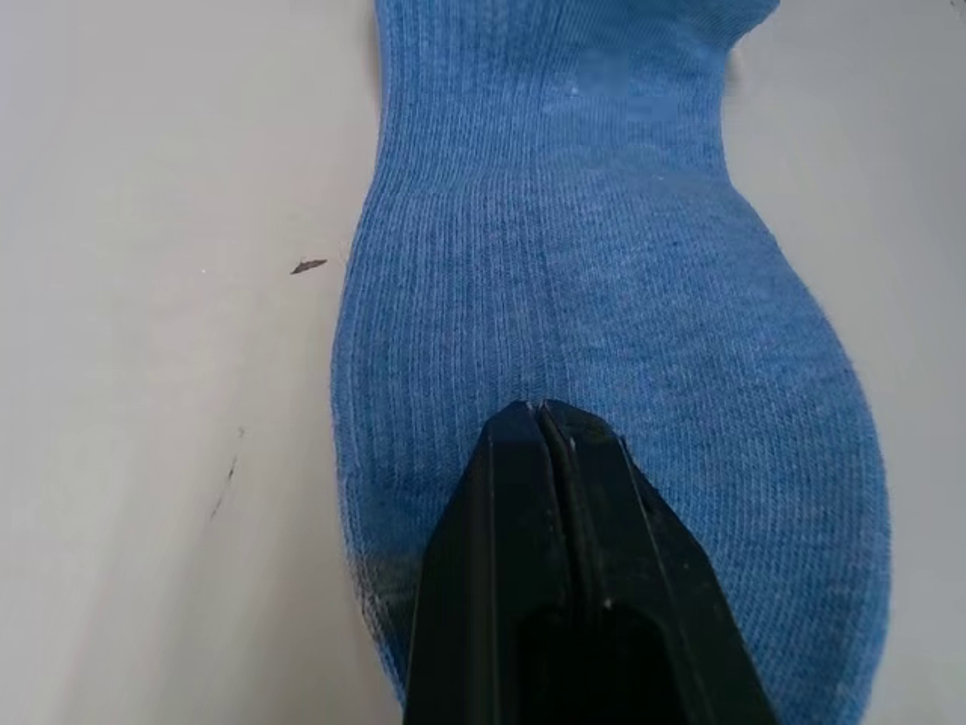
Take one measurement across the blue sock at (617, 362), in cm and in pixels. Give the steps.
Real span: about 8.4 cm
Edges: (334, 362), (847, 362)
Span in pixels = 847 - 334 = 513 px
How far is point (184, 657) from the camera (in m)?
0.08
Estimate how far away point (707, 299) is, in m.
0.10
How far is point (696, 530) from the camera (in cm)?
8.7
